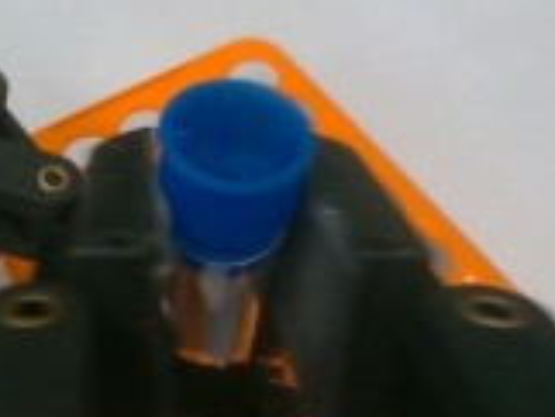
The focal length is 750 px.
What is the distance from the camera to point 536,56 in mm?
351

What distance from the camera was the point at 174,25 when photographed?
0.356 meters

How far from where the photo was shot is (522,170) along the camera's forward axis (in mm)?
315

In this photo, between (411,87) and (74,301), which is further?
(411,87)

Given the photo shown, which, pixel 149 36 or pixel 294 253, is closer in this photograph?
pixel 294 253

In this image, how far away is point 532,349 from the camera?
6.9 centimetres

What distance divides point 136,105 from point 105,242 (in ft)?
0.638

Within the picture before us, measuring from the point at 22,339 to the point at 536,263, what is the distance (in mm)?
255

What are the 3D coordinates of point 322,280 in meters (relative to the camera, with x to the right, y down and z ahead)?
(0.004, 0.008, 0.082)

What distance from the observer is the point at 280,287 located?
9.5cm

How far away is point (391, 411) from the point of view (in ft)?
0.271

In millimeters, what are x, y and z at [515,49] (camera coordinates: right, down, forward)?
(104, -71, 352)

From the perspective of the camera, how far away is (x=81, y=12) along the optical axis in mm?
359

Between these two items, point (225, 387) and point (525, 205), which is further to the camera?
point (525, 205)

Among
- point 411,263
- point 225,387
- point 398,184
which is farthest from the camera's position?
point 398,184

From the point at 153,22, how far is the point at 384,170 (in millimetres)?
161

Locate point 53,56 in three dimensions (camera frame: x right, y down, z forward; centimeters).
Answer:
(-10.6, -7.2, 34.1)

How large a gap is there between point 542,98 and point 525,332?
0.285 metres

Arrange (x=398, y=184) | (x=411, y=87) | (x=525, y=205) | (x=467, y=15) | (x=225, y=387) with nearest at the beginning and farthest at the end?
(x=225, y=387), (x=398, y=184), (x=525, y=205), (x=411, y=87), (x=467, y=15)

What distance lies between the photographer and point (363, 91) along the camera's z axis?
33.5 cm

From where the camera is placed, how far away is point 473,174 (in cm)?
31.3

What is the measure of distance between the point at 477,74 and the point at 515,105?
0.072 ft

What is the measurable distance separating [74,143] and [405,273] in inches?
7.73
